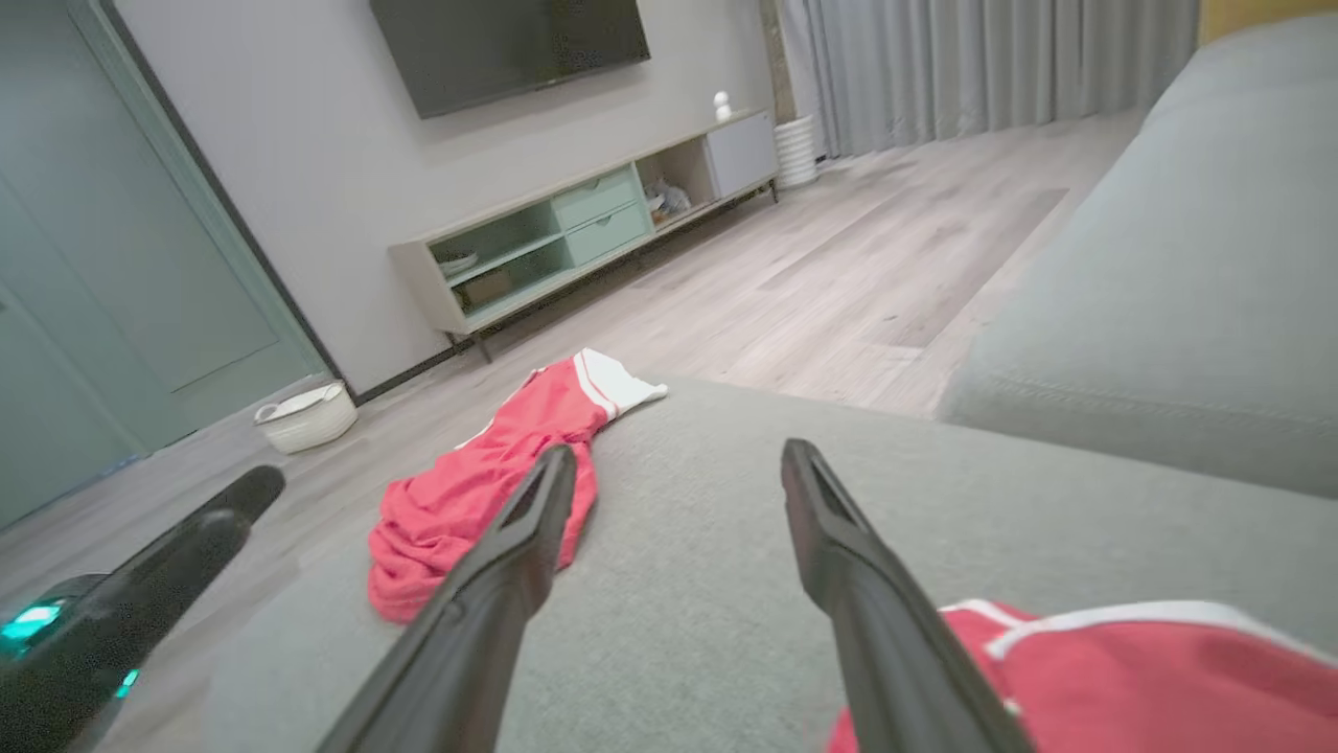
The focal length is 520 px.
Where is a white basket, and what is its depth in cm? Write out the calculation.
Location: (307, 417)
Edges: (298, 394), (316, 447)
Span in pixels = √((316 − 298)² + (447 − 394)²) = 56 px
Actual span ≈ 20.5 cm
Depth = focal length × actual span / span in pixels = 520 × 20.5 / 56 = 190.4 cm
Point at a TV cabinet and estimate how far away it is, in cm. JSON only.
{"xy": [586, 230], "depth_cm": 221.8}
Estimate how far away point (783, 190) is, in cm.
320.5
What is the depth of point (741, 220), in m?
2.895
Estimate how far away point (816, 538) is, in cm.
8.4
